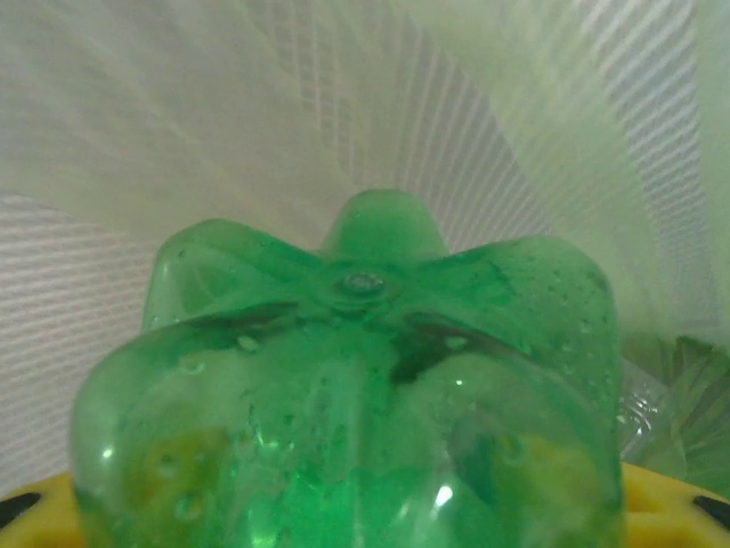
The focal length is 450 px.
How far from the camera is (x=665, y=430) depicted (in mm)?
209

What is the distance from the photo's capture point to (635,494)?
65 mm

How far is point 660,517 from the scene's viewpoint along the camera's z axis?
5.8 cm

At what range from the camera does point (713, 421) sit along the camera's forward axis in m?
0.21

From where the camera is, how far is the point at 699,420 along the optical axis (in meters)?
0.21

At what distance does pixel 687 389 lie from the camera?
0.21m

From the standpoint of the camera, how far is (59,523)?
5.8cm

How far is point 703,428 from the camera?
20.9 centimetres
